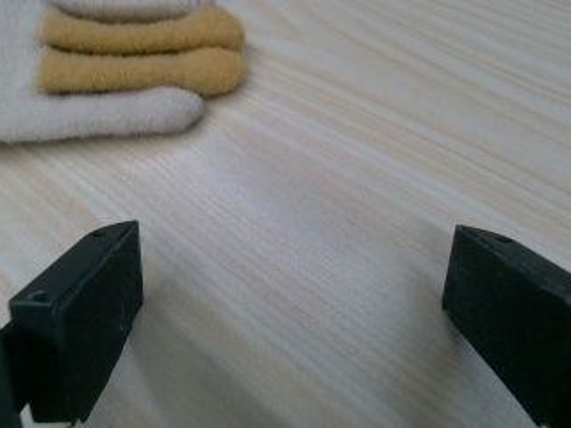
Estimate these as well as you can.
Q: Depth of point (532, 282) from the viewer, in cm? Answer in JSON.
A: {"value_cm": 6.7}
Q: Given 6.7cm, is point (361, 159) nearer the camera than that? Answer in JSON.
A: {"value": false}
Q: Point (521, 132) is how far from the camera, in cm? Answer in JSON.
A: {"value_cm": 13.9}
